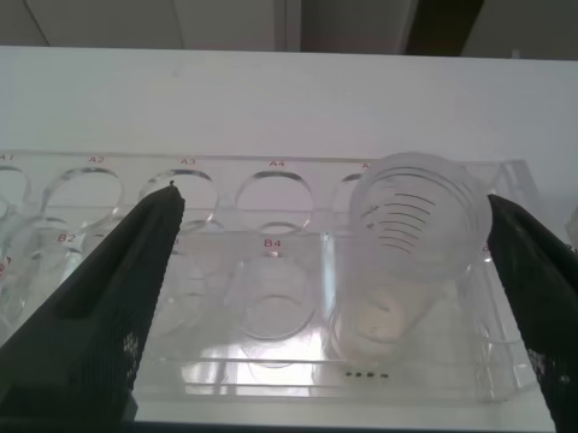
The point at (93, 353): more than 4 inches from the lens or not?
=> No.
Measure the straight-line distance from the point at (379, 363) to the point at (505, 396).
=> 2.3 inches.
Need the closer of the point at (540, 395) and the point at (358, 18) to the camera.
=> The point at (540, 395).
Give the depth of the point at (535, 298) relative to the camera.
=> 3.6 inches.
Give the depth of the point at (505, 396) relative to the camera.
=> 6.8 inches.
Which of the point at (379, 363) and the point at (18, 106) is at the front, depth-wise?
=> The point at (379, 363).
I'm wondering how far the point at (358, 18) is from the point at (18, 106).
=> 32.3 inches.
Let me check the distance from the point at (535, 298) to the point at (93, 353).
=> 3.8 inches.
